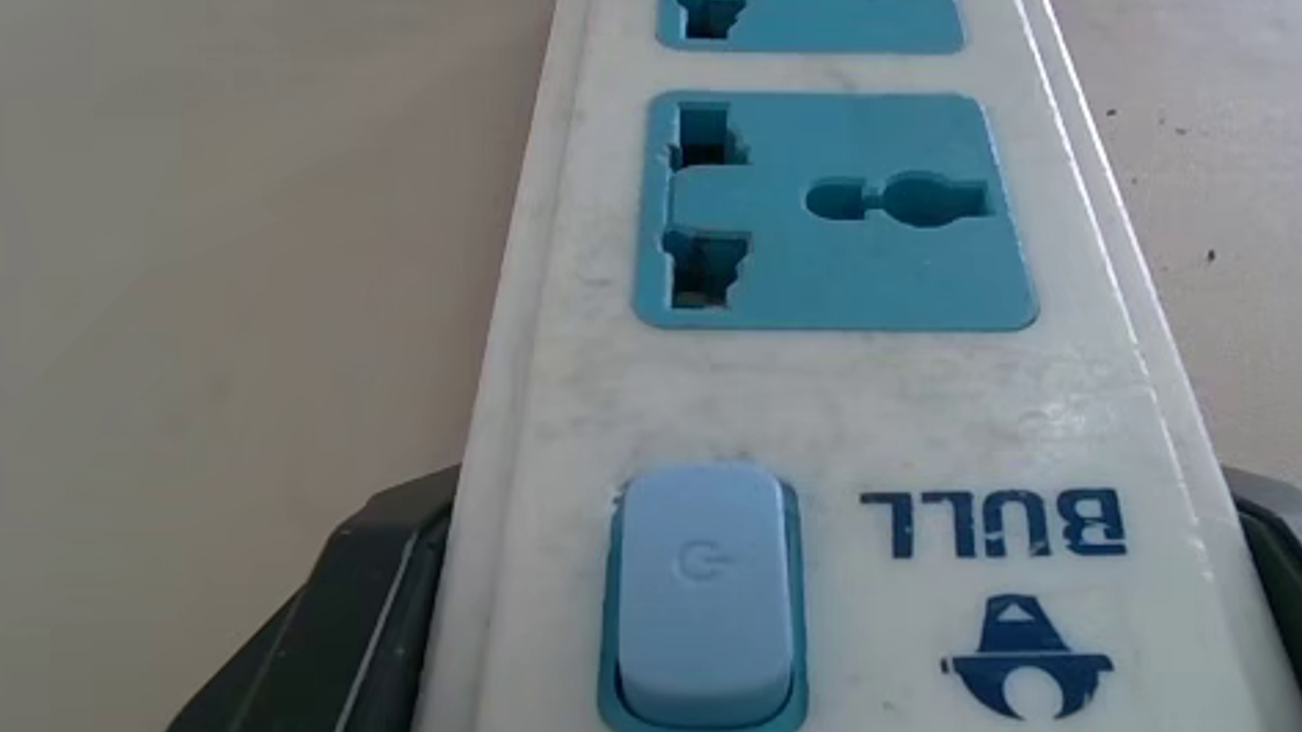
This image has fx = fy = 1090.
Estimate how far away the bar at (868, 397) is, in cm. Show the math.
Actual size ~ 5.8 cm
Opposite edges: (457, 547), (1148, 296)
Size in the image = sqrt((1148 - 457)**2 + (547 - 296)**2) = 735 px
Distance from the camera = focal length * actual size / size in the image = 1090 * 5.8 / 735 = 8.6 cm
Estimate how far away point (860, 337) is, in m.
0.085
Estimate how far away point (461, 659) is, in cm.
6.9
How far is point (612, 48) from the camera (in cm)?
11.4
